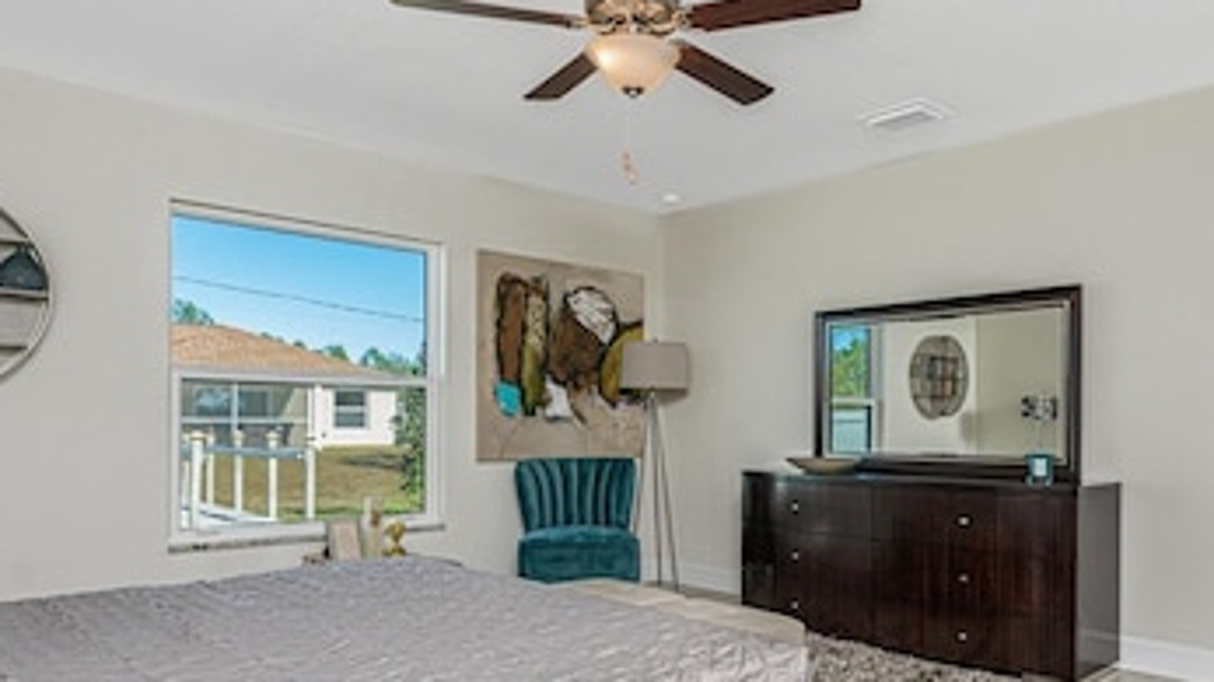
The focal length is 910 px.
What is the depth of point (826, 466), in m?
5.000
